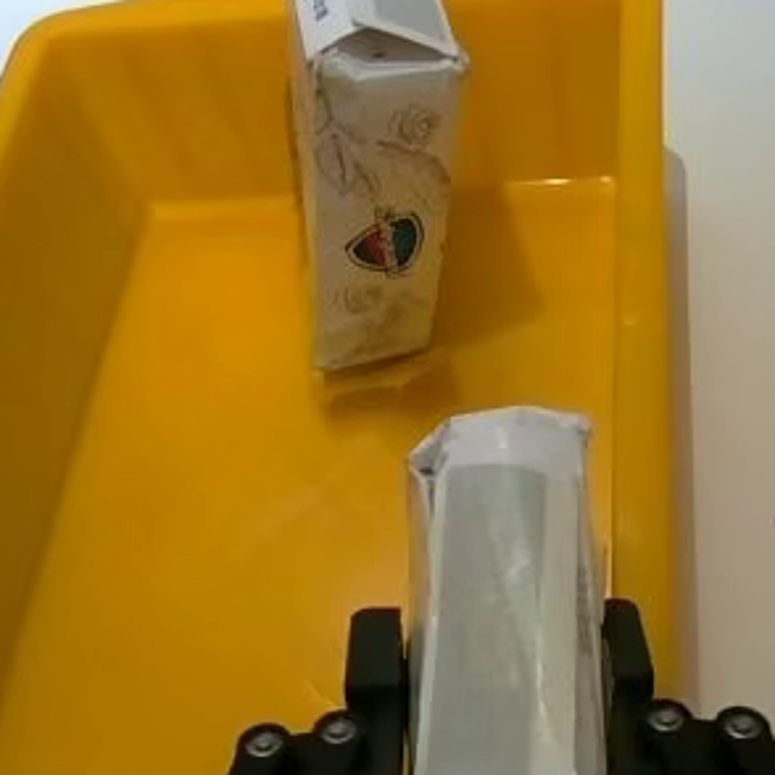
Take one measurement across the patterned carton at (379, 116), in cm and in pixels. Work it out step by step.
Actual size ≈ 3.4 cm
Edges: (297, 124), (454, 109)
Size in the image = √((454 - 297)² + (124 - 109)²) = 158 px
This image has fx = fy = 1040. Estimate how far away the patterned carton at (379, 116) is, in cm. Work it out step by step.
Distance from the camera = focal length · actual size / size in the image = 1040 · 3.4 / 158 = 22.4 cm
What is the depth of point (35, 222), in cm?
28.6
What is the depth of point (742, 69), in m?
0.34
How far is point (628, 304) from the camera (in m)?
0.22
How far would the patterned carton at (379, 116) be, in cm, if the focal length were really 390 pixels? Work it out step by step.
Distance from the camera = focal length · actual size / size in the image = 390 · 3.4 / 158 = 8.4 cm
